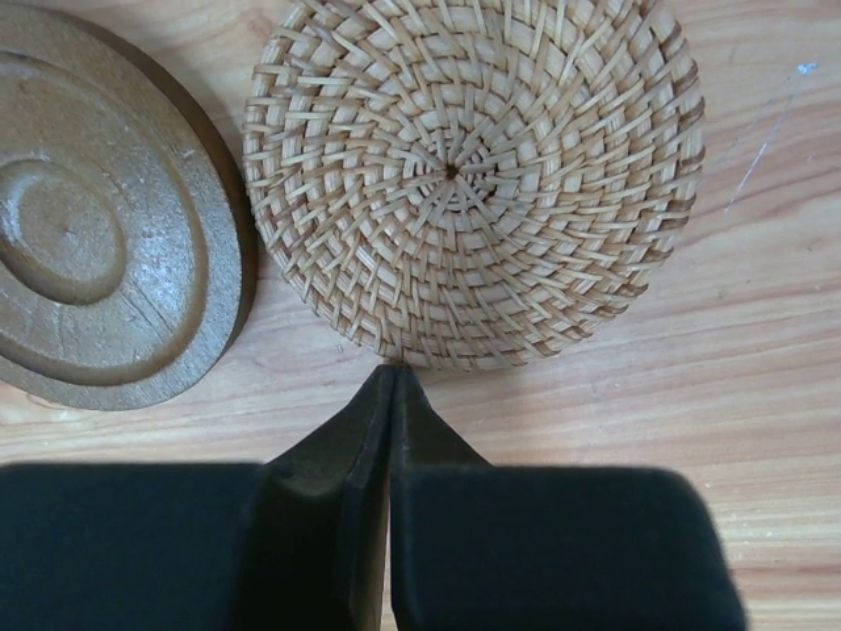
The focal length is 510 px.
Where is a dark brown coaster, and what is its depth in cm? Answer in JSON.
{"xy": [129, 250], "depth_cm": 13.5}
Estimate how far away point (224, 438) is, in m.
0.170
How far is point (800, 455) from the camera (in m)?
0.146
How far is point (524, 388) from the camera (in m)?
0.148
